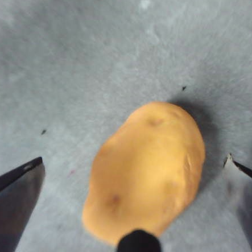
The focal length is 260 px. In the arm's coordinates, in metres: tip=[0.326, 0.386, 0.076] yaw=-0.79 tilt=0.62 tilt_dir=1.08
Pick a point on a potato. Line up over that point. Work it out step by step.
Potato: at (147, 167)
Spot straight below the gripper: (137, 164)
Error right in the picture ≈ 0.006 m
Error up in the picture ≈ -0.001 m
Picture right, in the arm's axes = (cos(yaw), sin(yaw)) = (cos(-0.79), sin(-0.79)) = (0.704, -0.710)
Picture up, in the arm's axes = (-sin(yaw), cos(yaw)) = (0.710, 0.704)
Move = error right · picture right + error up · picture up = 0.006 · (0.704, -0.710) + (-0.001) · (0.710, 0.704) = (0.004, -0.005) m
New position = tip + move = (0.326, 0.386) + (0.004, -0.005) = (0.330, 0.381) m
Length of the move = √(0.004² + (-0.005)²) = 0.006 m
Lined up already (within 0.02 m)? 0.006 < 0.02, so yes
